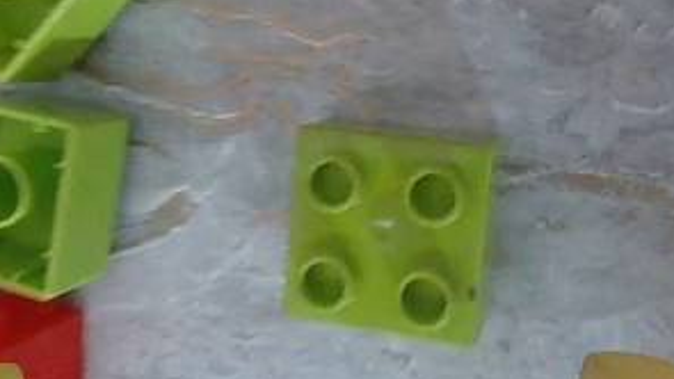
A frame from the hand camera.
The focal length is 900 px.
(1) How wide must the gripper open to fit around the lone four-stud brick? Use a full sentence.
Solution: The lone four-stud brick has a width of 3.1 cm.
